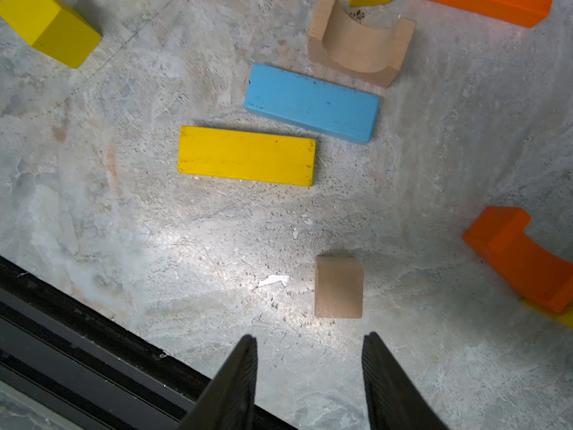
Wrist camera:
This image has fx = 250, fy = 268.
From which side of the photo should a sideways-moving cover start so that the long yellow bar near (246, 155) stays visible longer than the orange arch block near (524, 258), right or left? -> right
Is the light-blue bar near (312, 102)'s center x pixel coordinate less than the orange arch block near (524, 258)'s? -> yes
Moving your eyes upward from the bottom of the picture, which do you hit first: the long yellow bar near (246, 155) or the orange arch block near (524, 258)? -> the orange arch block
